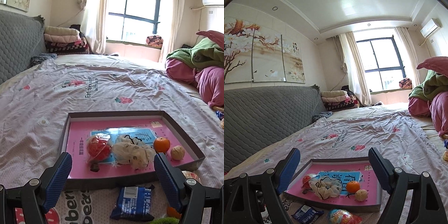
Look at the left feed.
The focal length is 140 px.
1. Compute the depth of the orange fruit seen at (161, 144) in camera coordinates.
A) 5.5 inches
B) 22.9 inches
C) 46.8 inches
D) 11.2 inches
D
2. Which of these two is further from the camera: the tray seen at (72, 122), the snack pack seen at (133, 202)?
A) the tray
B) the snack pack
A
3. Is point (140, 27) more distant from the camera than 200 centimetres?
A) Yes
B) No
A
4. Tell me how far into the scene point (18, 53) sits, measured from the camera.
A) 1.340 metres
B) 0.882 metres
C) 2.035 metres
B
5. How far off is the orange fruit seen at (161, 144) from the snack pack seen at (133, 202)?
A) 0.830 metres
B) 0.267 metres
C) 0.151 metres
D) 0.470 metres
C
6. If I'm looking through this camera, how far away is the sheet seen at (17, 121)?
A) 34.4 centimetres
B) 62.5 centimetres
A
